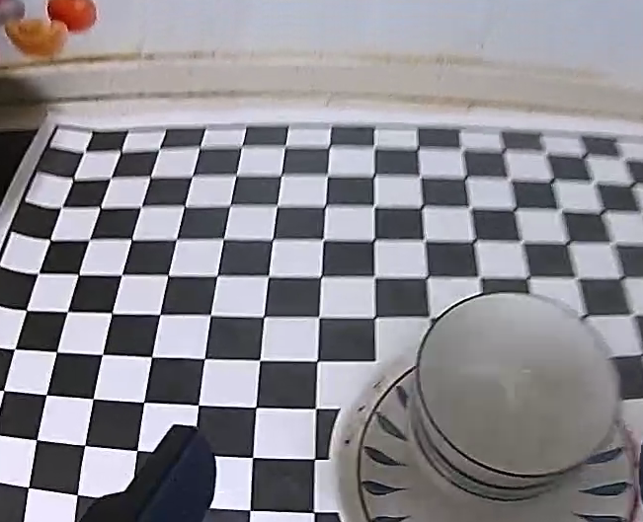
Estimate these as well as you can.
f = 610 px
The point at column 361, row 187 sits 54.0 centimetres from the camera.
As the crow flies, the point at column 271, row 343 to the point at column 361, row 187 is 17.3 centimetres.
The range from the camera to the point at column 311, row 243 is 50.6 centimetres.
Along the camera's viewing axis, the point at column 271, row 343 is 45.0 centimetres out.
Along the optical axis, the point at column 74, row 298 is offset behind the point at column 575, row 458 by 22.7 centimetres.
